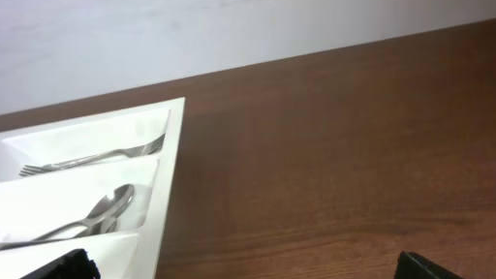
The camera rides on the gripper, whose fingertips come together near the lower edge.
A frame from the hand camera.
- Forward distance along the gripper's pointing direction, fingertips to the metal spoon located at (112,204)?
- About 20.3 centimetres.
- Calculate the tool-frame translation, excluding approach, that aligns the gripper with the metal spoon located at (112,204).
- 13.7 centimetres left, then 11.7 centimetres down.
